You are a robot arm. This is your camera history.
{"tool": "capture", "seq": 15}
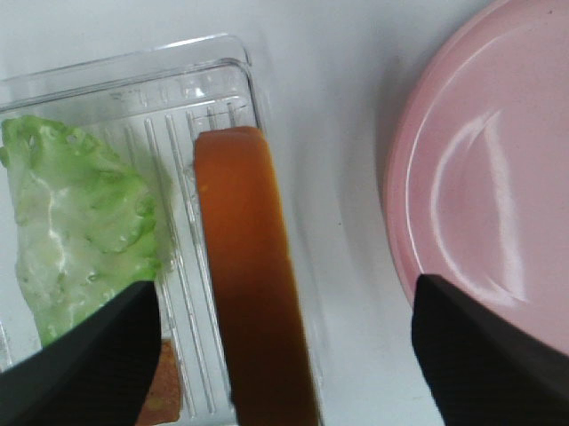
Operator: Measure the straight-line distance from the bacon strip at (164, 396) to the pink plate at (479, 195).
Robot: 8 inches
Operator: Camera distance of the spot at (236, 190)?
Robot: 4 inches
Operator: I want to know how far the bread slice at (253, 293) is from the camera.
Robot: 4 inches
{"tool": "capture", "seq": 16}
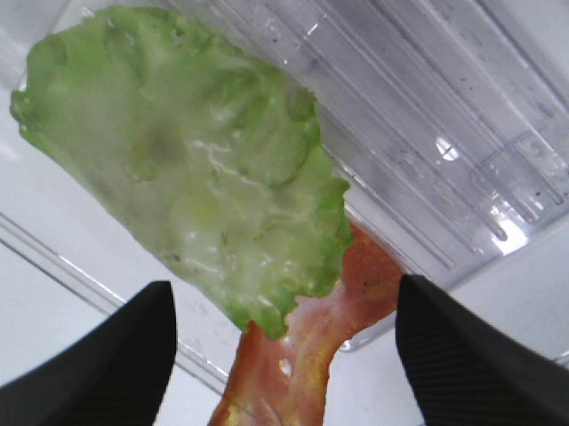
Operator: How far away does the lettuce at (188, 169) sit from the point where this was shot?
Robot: 5 inches
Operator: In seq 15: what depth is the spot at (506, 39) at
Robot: 8 inches
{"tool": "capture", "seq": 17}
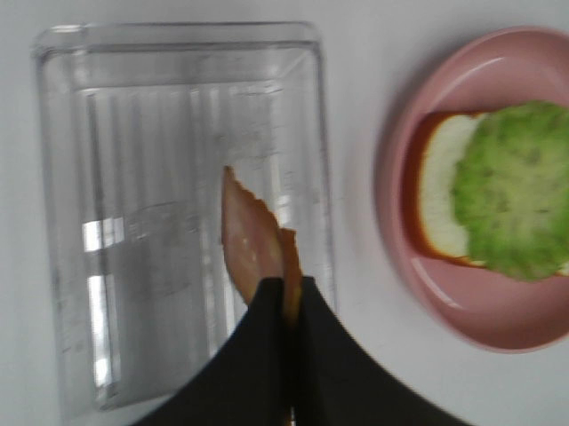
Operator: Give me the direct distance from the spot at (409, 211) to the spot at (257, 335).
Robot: 8 inches
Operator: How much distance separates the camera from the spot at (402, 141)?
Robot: 11 inches
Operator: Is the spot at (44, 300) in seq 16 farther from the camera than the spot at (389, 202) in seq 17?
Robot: No
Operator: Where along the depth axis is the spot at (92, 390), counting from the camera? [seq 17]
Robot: 9 inches
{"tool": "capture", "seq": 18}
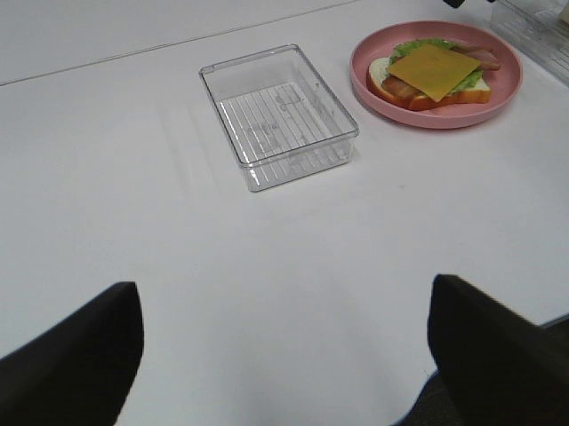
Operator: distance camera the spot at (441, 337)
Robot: 4 inches
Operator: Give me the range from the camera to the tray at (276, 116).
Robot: 22 inches
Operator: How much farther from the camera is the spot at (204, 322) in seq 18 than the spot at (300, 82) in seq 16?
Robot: 9 inches
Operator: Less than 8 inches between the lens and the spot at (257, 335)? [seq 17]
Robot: Yes
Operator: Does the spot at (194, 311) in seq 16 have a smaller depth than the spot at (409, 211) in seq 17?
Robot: Yes
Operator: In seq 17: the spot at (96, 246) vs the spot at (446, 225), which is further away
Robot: The spot at (446, 225)
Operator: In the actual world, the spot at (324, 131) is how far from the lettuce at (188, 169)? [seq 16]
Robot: 2 inches
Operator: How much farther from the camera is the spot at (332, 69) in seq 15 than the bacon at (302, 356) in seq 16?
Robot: 2 inches
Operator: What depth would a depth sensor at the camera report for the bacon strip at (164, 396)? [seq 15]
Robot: 9 inches
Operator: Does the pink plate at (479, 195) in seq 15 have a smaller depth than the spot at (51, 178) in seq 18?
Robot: Yes
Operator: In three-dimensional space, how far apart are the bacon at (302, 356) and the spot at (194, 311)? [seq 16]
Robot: 2 inches
